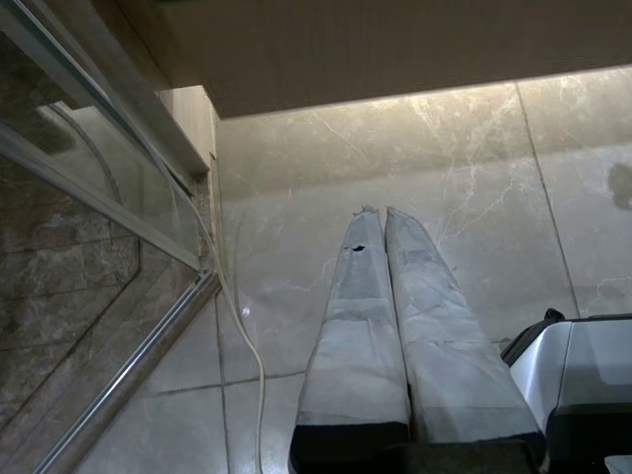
Input: how far the floor located at [469, 170] from pixel [43, 402]
(Unit: cm)
Output: About 73.3 centimetres
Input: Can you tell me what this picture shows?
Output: Two pale, tape-wrapped gripper fingers point over a glossy tiled floor, with a framed glass panel and a thin white cord on the left and a wood-toned surface across the top.
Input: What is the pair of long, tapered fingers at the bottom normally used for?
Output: Gripping and picking things up
Input: Let me know the depth of the floor located at [469, 170]. (Unit: cm)
Output: About 75.7 centimetres
Input: Could you work out the distance between pixel [215, 52] and pixel [225, 145] (cm)?
Output: About 25.3 centimetres
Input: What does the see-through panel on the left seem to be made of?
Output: It seems to be made of glass set in a metal frame.
